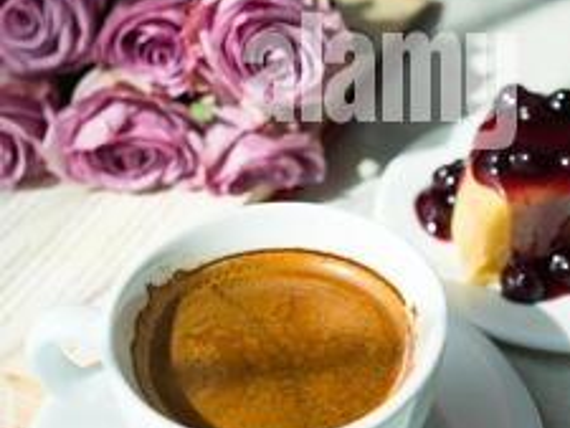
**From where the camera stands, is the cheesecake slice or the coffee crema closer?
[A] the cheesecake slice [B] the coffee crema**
B

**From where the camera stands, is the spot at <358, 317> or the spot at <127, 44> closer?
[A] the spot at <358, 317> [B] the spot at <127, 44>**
A

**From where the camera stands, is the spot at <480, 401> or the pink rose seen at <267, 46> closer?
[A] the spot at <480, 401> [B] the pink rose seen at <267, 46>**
A

